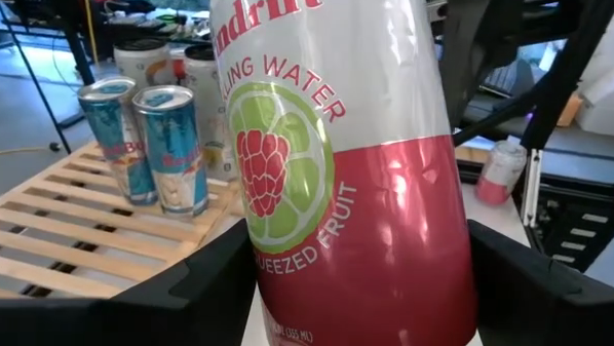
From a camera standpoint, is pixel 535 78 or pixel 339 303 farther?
pixel 535 78

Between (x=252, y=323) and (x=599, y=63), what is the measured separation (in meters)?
3.798

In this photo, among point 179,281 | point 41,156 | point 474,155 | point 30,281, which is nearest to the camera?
point 179,281

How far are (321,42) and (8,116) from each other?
3476mm

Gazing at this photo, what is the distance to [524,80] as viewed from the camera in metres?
1.055

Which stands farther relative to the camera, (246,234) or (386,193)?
(246,234)

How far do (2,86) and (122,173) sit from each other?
375.3 centimetres

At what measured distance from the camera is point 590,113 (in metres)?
2.944

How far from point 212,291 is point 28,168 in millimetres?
2638

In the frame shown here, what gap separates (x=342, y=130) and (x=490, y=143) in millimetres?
954

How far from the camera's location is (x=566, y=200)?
68.6cm

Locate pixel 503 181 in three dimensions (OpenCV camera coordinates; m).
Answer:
(0.381, 0.016, 0.628)

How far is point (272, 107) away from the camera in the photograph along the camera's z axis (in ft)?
0.244

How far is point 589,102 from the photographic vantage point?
116.41 inches

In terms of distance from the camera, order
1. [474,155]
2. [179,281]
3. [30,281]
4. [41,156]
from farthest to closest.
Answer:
[41,156] > [474,155] > [30,281] > [179,281]

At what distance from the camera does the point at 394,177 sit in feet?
0.228

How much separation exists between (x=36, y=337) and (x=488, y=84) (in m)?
1.175

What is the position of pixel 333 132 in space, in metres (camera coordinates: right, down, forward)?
(0.006, -0.008, 0.071)

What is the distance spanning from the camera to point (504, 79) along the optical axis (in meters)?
1.051

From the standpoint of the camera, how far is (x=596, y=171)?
96.14 inches

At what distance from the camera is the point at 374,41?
7.0 centimetres

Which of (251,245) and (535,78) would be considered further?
(535,78)

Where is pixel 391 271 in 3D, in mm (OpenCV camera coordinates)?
(18, 21, 69)
